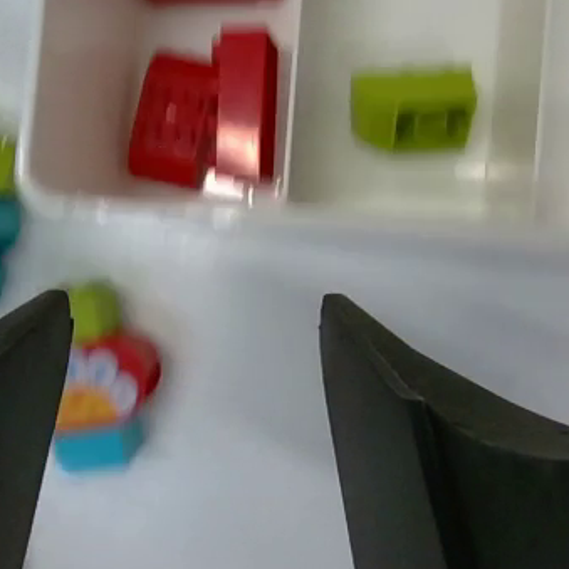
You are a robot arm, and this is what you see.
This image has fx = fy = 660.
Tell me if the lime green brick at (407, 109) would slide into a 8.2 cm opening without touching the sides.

yes

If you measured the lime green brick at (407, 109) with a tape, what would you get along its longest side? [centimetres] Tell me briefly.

It's about 4.8 cm long.

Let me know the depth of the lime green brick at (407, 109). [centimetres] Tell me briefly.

About 26.1 cm from the camera.

